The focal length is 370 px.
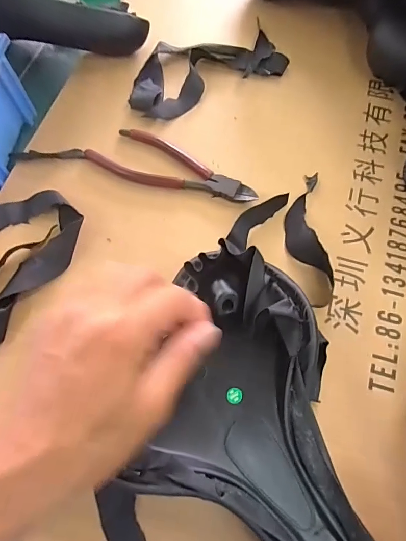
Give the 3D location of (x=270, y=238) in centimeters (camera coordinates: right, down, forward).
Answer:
(6.1, -2.9, 32.9)

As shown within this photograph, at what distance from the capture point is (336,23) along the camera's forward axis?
445 millimetres

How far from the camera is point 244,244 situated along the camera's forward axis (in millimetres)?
324

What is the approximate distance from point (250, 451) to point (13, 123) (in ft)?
1.249

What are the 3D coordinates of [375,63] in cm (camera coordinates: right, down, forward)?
(18.0, -21.7, 38.4)

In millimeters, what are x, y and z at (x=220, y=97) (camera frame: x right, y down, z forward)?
(19, -187, 396)

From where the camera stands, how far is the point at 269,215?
0.337 m

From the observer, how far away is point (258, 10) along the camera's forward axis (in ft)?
1.471

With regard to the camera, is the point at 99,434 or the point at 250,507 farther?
the point at 250,507

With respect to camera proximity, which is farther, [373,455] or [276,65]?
[276,65]

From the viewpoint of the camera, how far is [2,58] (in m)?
0.344

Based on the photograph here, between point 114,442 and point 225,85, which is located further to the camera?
point 225,85

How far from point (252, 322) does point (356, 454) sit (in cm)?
12.2

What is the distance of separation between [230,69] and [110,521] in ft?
1.431

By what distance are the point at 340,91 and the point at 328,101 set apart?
0.021 m

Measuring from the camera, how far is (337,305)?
1.006ft

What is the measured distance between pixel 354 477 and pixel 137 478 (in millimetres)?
152

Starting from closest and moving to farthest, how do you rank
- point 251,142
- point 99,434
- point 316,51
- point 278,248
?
point 99,434, point 278,248, point 251,142, point 316,51

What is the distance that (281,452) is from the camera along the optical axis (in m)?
0.232

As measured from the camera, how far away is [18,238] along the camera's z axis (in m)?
0.333

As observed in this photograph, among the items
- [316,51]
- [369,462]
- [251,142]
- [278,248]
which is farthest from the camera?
[316,51]

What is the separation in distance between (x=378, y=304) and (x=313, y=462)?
14.4cm

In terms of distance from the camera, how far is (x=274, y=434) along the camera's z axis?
23.5cm
